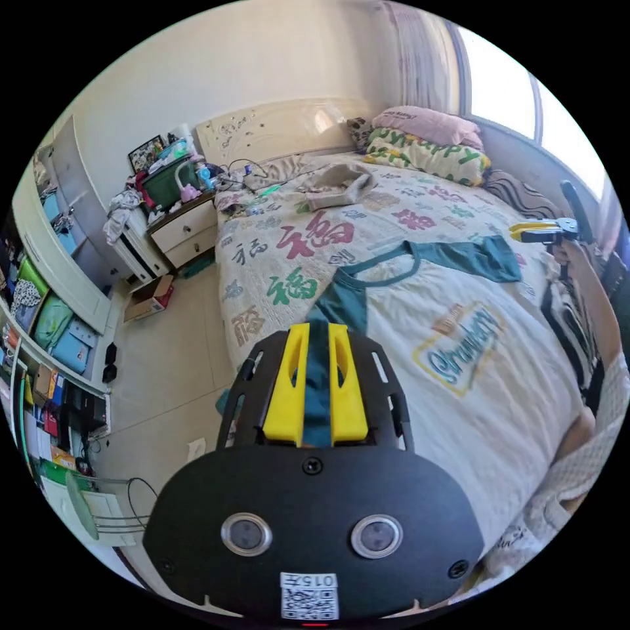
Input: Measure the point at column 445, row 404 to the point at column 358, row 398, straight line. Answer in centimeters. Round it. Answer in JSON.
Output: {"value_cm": 26}
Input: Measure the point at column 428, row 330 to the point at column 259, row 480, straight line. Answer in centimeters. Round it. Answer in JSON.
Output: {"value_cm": 34}
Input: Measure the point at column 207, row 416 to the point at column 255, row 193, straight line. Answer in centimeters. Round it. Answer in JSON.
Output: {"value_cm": 124}
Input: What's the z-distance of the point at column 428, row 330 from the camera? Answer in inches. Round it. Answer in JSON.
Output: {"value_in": 12}
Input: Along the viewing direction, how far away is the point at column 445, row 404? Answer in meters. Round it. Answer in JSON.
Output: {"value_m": 0.23}
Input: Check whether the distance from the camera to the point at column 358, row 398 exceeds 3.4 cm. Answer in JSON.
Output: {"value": true}
